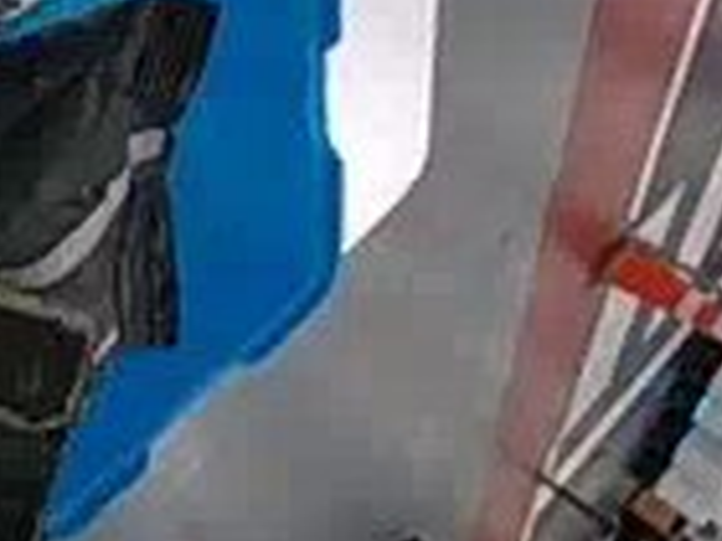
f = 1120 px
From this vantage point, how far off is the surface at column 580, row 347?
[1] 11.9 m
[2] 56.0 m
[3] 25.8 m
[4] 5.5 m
[4] 5.5 m
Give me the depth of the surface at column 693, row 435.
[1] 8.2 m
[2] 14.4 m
[1] 8.2 m
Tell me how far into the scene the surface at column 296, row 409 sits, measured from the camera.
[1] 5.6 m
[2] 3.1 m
[2] 3.1 m
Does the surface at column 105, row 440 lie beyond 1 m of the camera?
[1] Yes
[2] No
[2] No
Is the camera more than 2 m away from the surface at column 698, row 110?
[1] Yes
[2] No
[1] Yes
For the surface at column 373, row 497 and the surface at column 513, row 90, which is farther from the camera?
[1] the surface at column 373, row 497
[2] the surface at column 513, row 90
[1] the surface at column 373, row 497
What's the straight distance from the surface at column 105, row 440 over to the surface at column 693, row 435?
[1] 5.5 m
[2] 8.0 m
[2] 8.0 m
